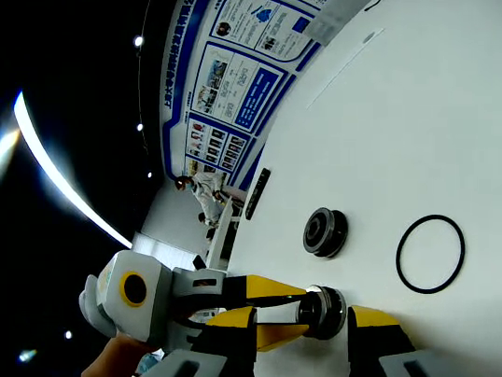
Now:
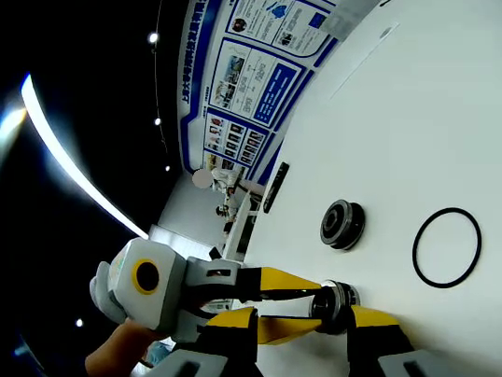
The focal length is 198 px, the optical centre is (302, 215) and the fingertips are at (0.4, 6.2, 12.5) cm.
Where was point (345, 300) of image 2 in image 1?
[331, 304]
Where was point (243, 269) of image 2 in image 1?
[228, 278]
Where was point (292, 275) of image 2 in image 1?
[277, 282]
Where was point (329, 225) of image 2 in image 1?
[312, 233]
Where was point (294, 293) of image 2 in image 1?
[280, 299]
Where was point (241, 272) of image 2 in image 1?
[226, 280]
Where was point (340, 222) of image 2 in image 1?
[322, 230]
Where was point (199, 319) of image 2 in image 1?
[188, 330]
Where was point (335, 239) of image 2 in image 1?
[318, 247]
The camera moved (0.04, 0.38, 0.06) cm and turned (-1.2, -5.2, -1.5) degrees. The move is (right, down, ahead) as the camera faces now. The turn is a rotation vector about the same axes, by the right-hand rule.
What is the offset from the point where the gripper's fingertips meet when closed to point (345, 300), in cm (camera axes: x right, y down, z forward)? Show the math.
Same point in image 1: (331, 304)
Lens distortion: small
Corrected for the turn = (331, 304) rotated by (1.2, 5.2, 1.5) degrees = (347, 301)
Disparity in x = 347 - 345 = 2 px, too small to triangulate
Depth by eye ≈ 12.5 cm
Right of the camera ≈ 3.0 cm
Down from the camera ≈ 5.8 cm
Offset = (right, down, depth) - fingertips = (3.0, 5.8, 12.5) - (0.4, 6.2, 12.5) = (2.6, -0.4, 0.0) cm
Is that point where the fingertips would close? maybe
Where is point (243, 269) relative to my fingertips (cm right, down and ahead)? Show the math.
Same point in image 1: (228, 278)
Lens distortion: small
Corrected for the turn = (228, 278) rotated by (1.2, 5.2, 1.5) degrees = (247, 270)
Disparity in x = 247 - 243 = 4 px, too small to triangulate
Depth by eye ≈ 15.6 cm
Right of the camera ≈ -5.0 cm
Down from the camera ≈ 4.5 cm
Offset = (right, down, depth) - fingertips = (-5.0, 4.5, 15.6) - (0.4, 6.2, 12.5) = (-5.4, -1.7, 3.1) cm
Is that point where the fingertips would close? no
